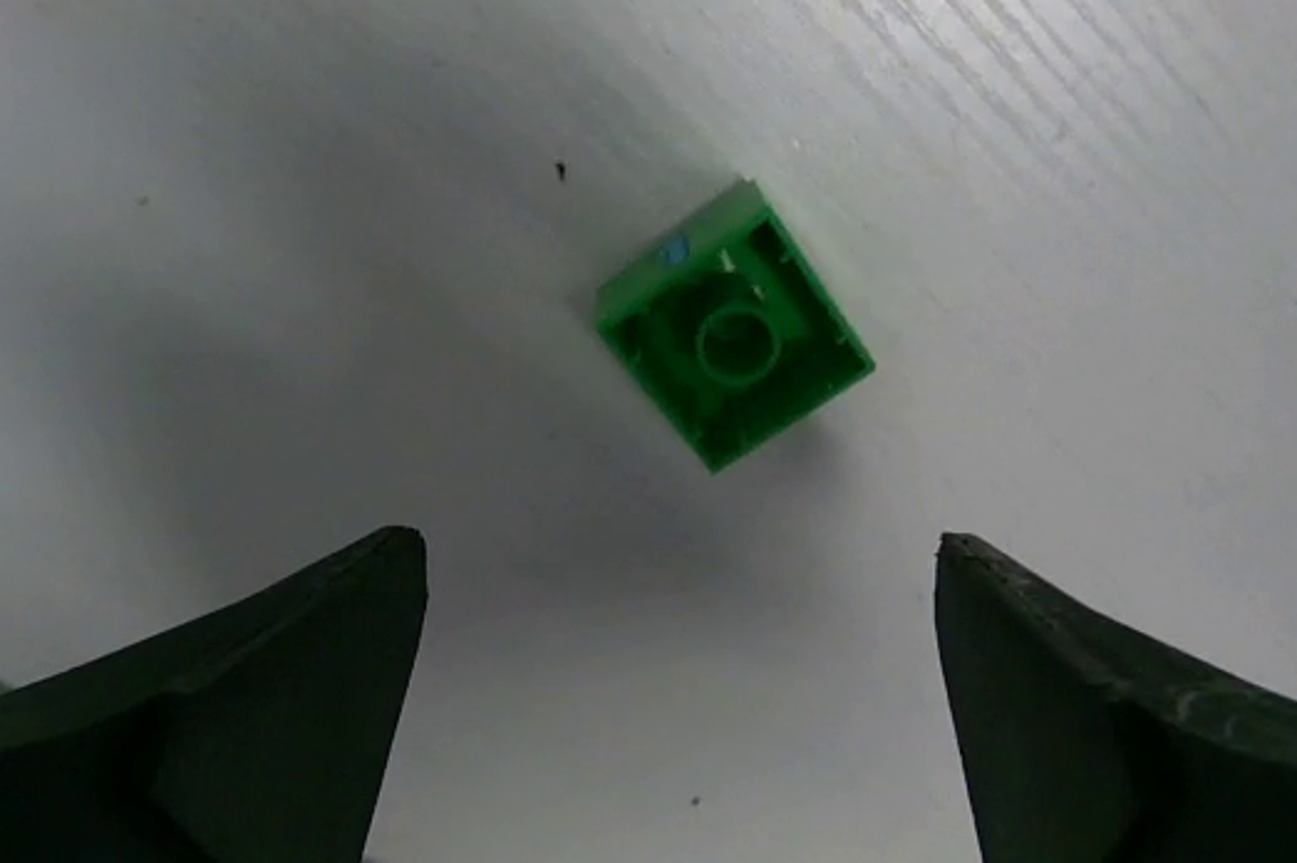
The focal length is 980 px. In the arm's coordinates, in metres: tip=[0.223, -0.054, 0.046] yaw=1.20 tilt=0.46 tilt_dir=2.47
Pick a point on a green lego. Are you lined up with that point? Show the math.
Green lego: at (720, 316)
Going straight down, the gripper lands at: (655, 452)
Offset right in the image ~ 0.009 m
Offset up in the image ~ 0.032 m
Image right, in the arm's axes = (cos(yaw), sin(yaw)) = (cos(1.20), sin(1.20)) = (0.362, 0.932)
Image up, in the arm's axes = (-sin(yaw), cos(yaw)) = (-0.932, 0.362)
Move = offset right * image right + offset up * image up = 0.009 * (0.362, 0.932) + 0.032 * (-0.932, 0.362) = (-0.027, 0.020) m
Goal = tip + move = (0.223, -0.054) + (-0.027, 0.020) = (0.196, -0.034) m
Length of the move = sqrt((-0.027)**2 + 0.020**2) = 0.034 m
Lined up (within 0.02 m)? 0.034 >= 0.02, so no
